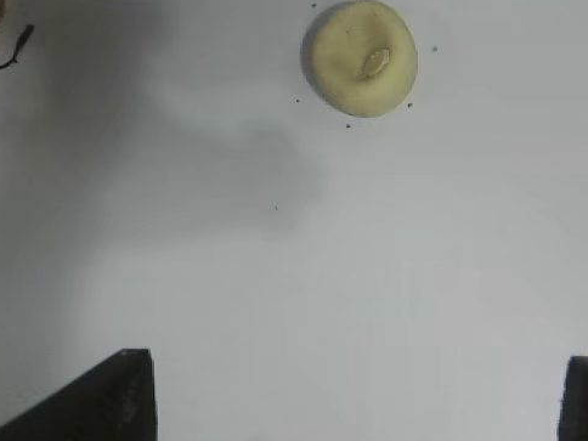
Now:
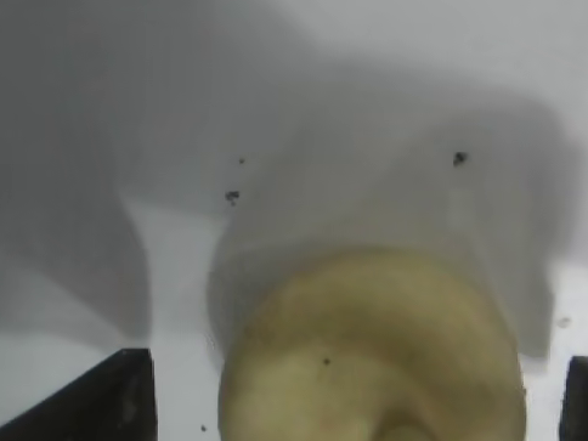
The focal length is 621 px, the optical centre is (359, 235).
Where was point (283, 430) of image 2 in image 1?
[333, 51]
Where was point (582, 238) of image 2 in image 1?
[435, 21]
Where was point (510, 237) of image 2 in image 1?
[410, 21]
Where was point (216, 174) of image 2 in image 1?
[311, 1]
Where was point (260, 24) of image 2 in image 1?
out of view
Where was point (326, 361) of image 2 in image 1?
[347, 31]
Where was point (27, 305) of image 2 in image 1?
[241, 49]
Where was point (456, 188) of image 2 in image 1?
[391, 4]
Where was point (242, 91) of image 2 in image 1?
out of view
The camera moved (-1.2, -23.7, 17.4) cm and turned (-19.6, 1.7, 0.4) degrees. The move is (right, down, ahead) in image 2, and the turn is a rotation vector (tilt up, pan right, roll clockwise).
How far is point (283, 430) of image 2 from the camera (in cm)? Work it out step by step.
Same point in image 1: (333, 51)
Lens distortion: small
Corrected for the turn = (333, 51) rotated by (19.6, -1.7, -0.4) degrees = (305, -218)
Shift in y = -218 - 430 = -648 px
Pixels from centre = -218 - 235 = -453 px
Depth = (focal length * move down - pixels from centre * move ahead) / shift = (621 * (-23.7) - (-453) * 17.4) / (-648) = (-14717.7 - (-7882.2)) / (-648) = -6835.5 / (-648) = 10.5 cm
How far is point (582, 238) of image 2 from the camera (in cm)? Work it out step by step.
Same point in image 1: (435, 21)
Lens distortion: small
Corrected for the turn = (435, 21) rotated by (19.6, -1.7, -0.4) degrees = (427, -260)
Shift in y = -260 - 238 = -498 px
Pixels from centre = -260 - 235 = -495 px
Depth = (focal length * move down - pixels from centre * move ahead) / shift = (621 * (-23.7) - (-495) * 17.4) / (-498) = (-14717.7 - (-8613)) / (-498) = -6104.7 / (-498) = 12.3 cm
